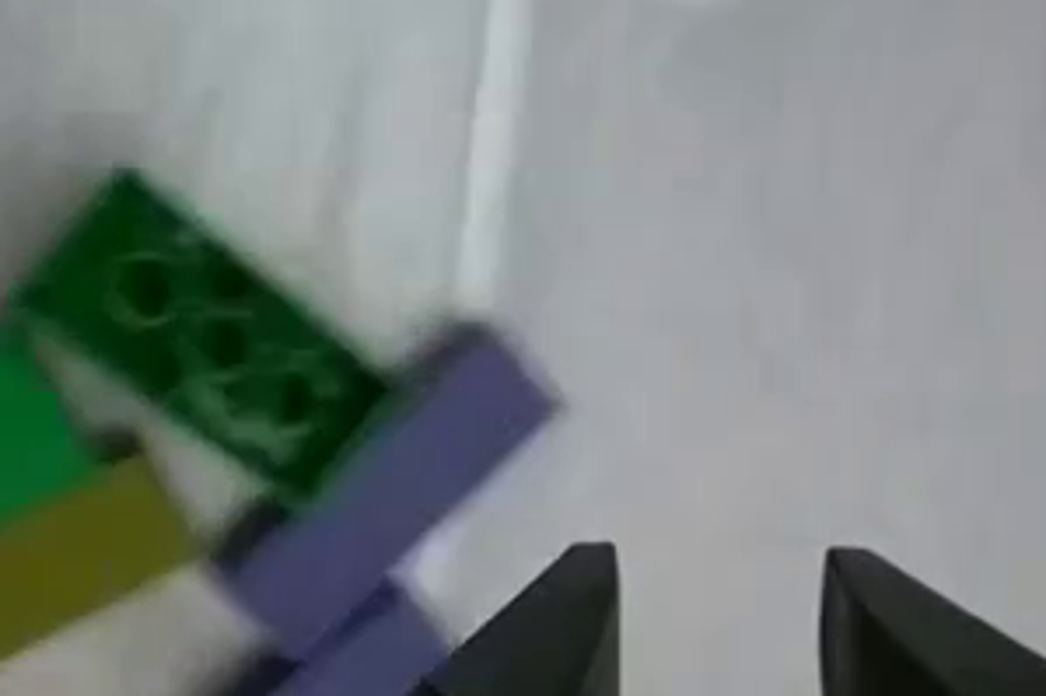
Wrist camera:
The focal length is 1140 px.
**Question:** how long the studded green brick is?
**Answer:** The length of the studded green brick is about 6.1 cm.

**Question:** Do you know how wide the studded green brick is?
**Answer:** A grasp on the studded green brick requires a jaw opening of about 2.9 cm.

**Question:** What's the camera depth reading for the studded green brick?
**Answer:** The image puts the studded green brick at a depth of 20.3 cm.

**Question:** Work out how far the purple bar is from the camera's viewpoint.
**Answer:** The camera sees the purple bar at a depth of 22.8 cm.

